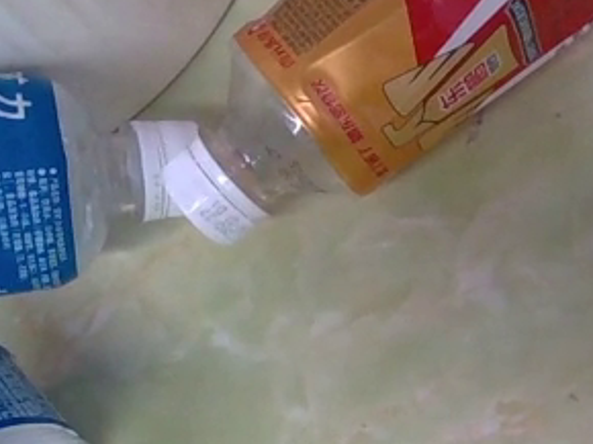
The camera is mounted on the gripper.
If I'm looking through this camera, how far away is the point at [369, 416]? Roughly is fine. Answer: 9 inches
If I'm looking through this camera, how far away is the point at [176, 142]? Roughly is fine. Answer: 10 inches
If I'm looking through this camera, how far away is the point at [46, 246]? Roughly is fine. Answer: 9 inches
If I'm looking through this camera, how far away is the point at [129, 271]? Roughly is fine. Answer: 11 inches
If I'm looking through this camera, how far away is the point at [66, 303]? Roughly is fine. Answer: 11 inches
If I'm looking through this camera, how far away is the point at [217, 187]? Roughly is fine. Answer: 9 inches
